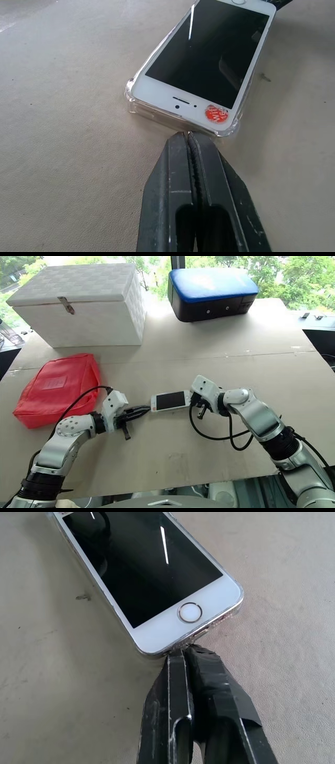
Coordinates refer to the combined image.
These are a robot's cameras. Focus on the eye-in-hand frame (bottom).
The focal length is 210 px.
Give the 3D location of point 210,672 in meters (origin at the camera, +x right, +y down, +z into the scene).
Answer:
(0.015, 0.011, 0.068)

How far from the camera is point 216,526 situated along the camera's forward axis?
143mm

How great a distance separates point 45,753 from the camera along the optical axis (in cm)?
9.1

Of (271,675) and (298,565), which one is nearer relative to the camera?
(271,675)

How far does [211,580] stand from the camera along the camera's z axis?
4.07 inches

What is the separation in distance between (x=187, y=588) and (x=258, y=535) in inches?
3.04

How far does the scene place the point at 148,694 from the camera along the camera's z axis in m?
0.068

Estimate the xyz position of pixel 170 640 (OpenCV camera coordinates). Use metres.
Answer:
(0.003, 0.001, 0.094)

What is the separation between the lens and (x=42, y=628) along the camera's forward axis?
11.7cm

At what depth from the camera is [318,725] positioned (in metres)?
0.091

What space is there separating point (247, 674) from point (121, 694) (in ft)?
0.203

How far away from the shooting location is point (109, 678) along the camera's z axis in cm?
10.3

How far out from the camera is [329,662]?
0.336 feet

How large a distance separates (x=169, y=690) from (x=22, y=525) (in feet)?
0.566

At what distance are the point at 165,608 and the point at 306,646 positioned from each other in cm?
7.6

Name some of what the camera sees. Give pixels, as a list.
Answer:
- phone (157,581)

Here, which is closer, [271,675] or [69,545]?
[271,675]
